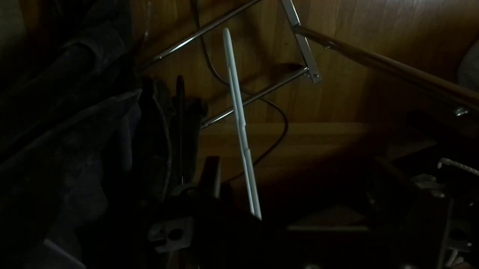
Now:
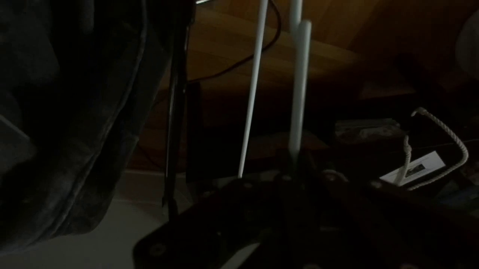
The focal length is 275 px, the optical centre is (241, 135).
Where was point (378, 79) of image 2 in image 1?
[399, 139]
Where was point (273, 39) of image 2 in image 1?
[283, 131]
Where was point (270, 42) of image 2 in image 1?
[281, 135]
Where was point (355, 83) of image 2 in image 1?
[377, 148]
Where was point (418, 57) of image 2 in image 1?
[429, 110]
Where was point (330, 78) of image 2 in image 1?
[350, 150]
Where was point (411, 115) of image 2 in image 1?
[438, 167]
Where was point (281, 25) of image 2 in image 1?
[286, 119]
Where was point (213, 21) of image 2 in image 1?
[229, 130]
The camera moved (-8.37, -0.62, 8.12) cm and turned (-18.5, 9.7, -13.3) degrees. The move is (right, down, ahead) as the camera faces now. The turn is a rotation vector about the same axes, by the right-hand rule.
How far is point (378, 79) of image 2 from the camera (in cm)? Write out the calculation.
In image 1: (399, 139)
Lens distortion: small
Without the rotation = (399, 139) rotated by (18.5, -9.7, 13.3) degrees = (351, 82)
Shift in x = 351 - 378 = -27 px
Pixels from centre = 351 - 241 = 110 px
Depth = (focal length × move right - pixels from centre × move ahead) / shift = (275 × (-8.37) - 110 × 8.12) / (-27) = (-2301.75 - 893.2) / (-27) = -3194.95 / (-27) = 118.3 cm
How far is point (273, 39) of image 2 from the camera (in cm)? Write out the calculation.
In image 1: (283, 131)
Lens distortion: small
Without the rotation = (283, 131) rotated by (18.5, -9.7, 13.3) degrees = (248, 45)
Shift in x = 248 - 273 = -25 px
Pixels from centre = 248 - 241 = 7 px
Depth = (focal length × move right - pixels from centre × move ahead) / shift = (275 × (-8.37) - 7 × 8.12) / (-25) = (-2301.75 - 56.84) / (-25) = -2358.59 / (-25) = 94.3 cm
